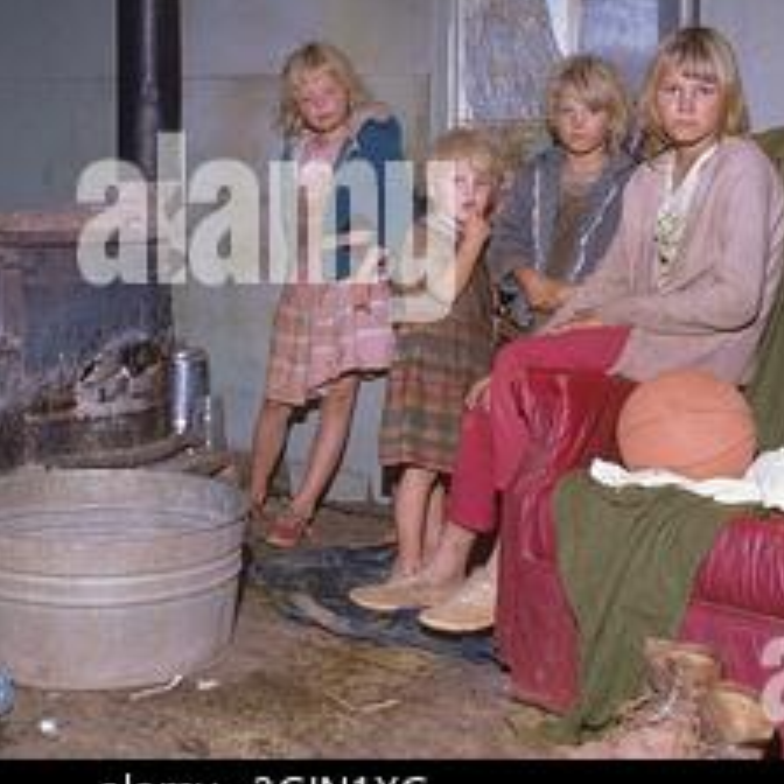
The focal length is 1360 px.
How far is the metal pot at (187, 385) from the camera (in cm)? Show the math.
Edges: (189, 345), (189, 436)
Real span ≈ 35.0 cm
Span in the image = 436 − 345 = 91 px
Depth = focal length × real span ÷ span in the image = 1360 × 35.0 ÷ 91 = 523.1 cm
